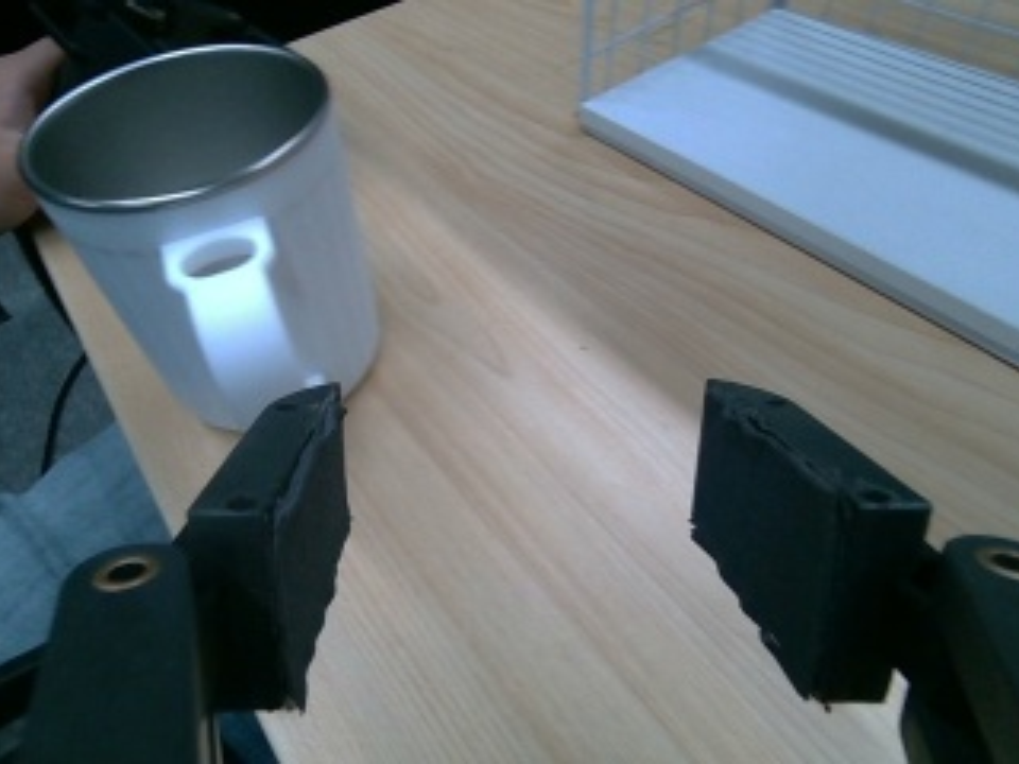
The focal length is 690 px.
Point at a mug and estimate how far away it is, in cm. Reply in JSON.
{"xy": [179, 157], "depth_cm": 20.6}
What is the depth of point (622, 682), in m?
0.182
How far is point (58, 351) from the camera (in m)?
1.180
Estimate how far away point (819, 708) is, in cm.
17.4
